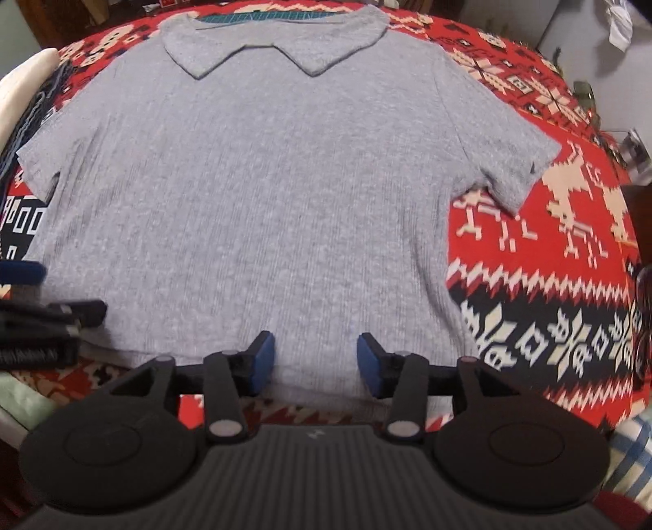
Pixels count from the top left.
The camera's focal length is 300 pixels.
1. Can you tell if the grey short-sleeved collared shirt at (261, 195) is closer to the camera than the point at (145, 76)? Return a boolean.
True
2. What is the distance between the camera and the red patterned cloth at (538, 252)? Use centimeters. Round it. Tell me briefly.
Roughly 19 cm.
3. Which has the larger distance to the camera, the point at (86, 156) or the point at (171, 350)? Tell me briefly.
The point at (86, 156) is farther.
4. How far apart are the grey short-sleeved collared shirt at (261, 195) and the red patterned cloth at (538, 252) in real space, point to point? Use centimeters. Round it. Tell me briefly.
They're about 22 cm apart.
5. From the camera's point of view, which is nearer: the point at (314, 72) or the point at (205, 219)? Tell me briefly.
It looks like the point at (205, 219) is nearer.
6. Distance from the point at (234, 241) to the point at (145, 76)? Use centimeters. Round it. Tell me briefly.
~25 cm
